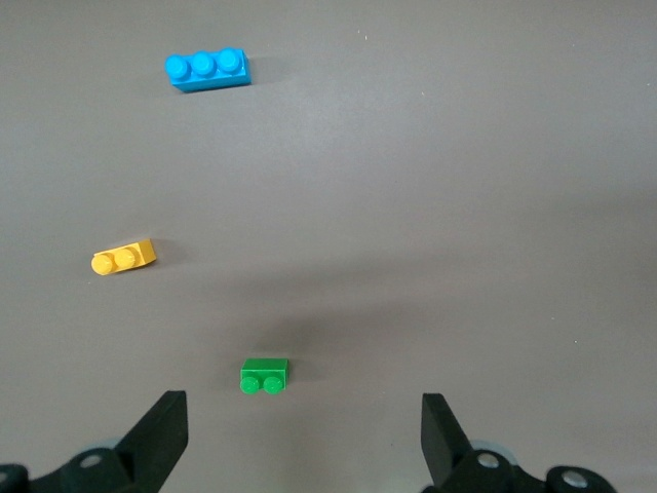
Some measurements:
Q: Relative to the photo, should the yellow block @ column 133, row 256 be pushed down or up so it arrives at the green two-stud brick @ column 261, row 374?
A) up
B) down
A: B
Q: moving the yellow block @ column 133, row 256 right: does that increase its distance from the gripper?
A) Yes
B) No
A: B
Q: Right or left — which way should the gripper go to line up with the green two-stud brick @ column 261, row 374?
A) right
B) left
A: B
